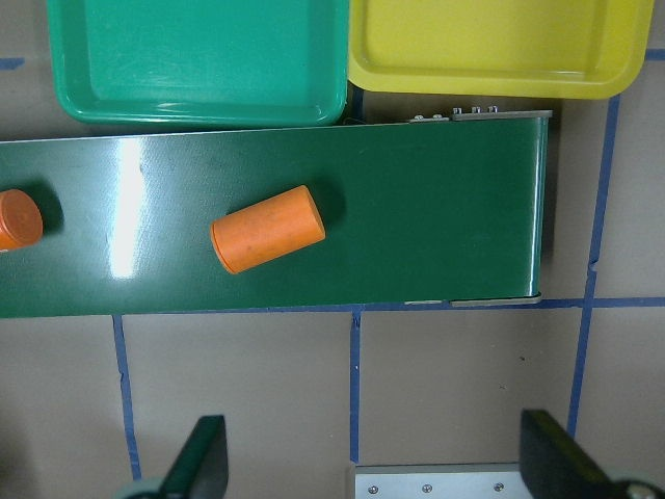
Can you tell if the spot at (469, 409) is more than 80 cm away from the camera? no
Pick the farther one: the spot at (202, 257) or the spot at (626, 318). the spot at (626, 318)
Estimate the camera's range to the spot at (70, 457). 53.3 cm
